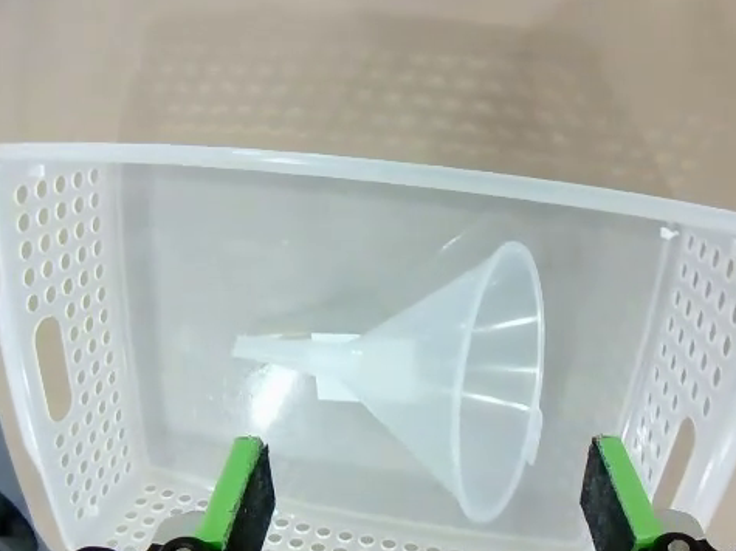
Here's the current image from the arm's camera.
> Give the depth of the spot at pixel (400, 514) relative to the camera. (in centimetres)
28
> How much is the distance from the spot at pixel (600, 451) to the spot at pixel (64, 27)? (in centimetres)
30
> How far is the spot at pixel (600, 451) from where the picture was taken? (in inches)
5
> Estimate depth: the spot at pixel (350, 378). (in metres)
0.26
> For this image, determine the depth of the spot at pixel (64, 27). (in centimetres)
24
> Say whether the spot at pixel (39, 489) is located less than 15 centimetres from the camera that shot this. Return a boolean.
False
